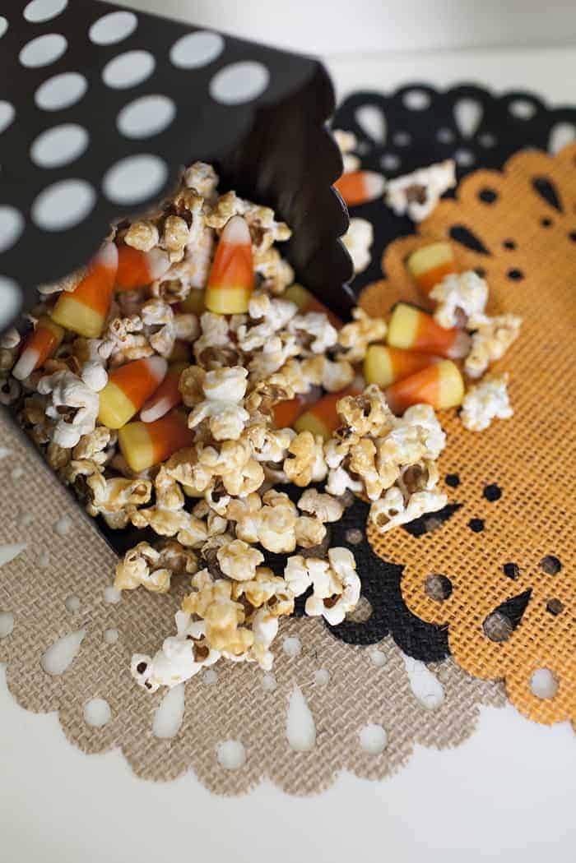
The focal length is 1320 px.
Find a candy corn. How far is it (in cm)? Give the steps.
Location: (231, 270)
Opposite edges: (225, 314), (239, 216)
Span in the image = √((239 - 225)² + (314 - 216)²) = 99 px
Physical span ≈ 2.1 cm
Distance = focal length · physical span / span in the image = 1320 · 2.1 / 99 = 28.0 cm
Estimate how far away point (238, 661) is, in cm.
25.8
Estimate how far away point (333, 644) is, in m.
0.261
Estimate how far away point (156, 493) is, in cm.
26.5
